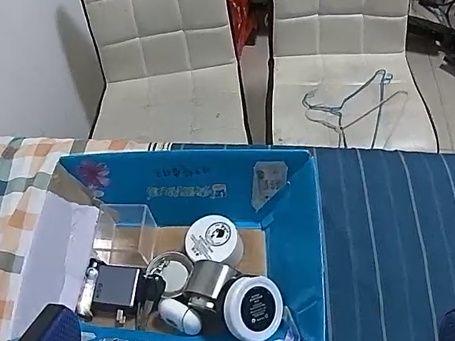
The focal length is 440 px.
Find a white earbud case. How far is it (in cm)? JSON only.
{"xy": [180, 314], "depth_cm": 47.9}
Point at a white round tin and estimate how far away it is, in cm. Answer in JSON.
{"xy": [213, 237], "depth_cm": 53.0}
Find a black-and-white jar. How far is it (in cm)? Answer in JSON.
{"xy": [253, 307], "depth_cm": 45.1}
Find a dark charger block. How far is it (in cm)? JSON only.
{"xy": [114, 289], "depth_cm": 50.7}
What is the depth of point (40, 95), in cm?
113.2
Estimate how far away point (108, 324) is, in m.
0.511
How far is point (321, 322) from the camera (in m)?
0.400
